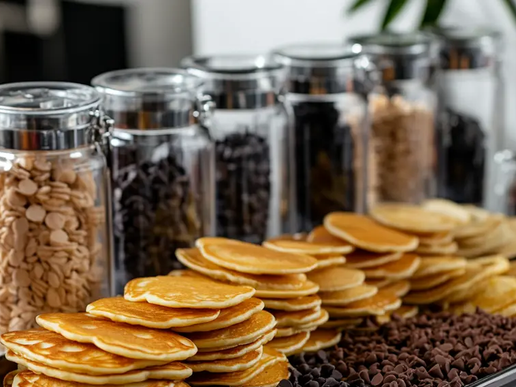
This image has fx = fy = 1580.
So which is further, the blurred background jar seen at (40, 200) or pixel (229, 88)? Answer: Pixel (229, 88)
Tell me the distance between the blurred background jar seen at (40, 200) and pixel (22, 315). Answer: About 70 millimetres
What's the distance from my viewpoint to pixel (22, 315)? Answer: About 940 millimetres
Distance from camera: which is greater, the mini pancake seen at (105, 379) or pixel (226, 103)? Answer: Pixel (226, 103)
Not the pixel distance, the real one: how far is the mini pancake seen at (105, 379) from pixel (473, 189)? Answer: About 550 millimetres
